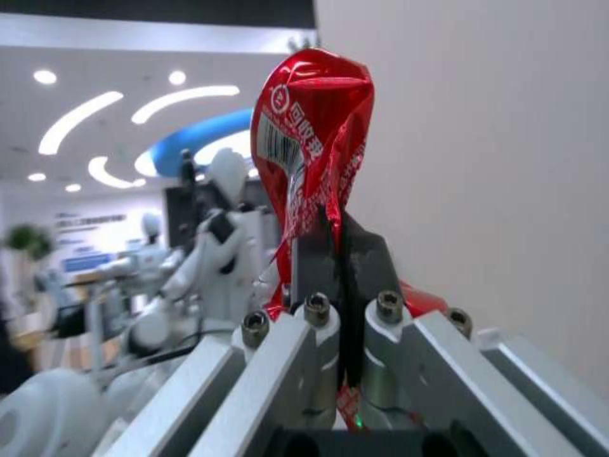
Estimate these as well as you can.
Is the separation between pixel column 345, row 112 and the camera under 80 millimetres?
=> no
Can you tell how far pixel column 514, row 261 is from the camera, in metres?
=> 0.854 metres
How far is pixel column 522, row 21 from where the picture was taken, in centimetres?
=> 76.3 centimetres
